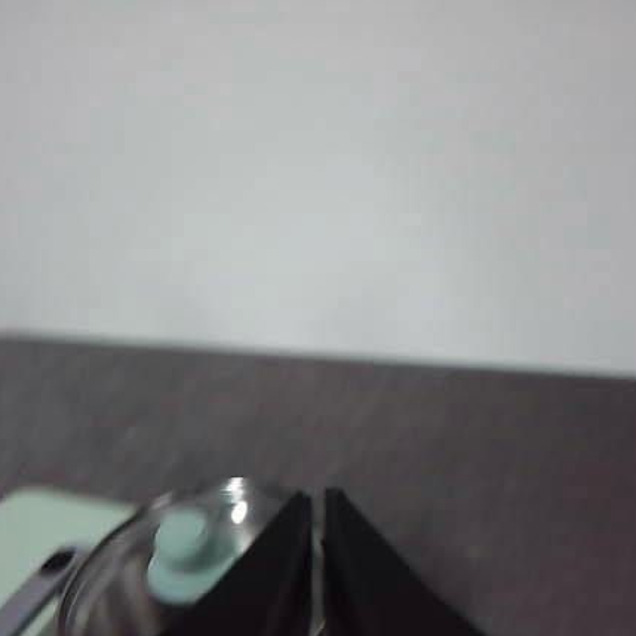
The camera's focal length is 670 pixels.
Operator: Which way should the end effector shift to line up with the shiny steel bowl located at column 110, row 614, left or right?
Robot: Left.
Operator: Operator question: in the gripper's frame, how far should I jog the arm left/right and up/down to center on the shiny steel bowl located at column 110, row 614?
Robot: 12.0cm left; 21.4cm down.
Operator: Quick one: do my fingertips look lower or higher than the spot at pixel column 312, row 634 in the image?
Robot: Higher.
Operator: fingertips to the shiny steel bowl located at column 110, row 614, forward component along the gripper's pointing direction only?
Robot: Approximately 20.8cm.
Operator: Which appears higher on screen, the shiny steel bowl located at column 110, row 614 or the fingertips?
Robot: The fingertips.
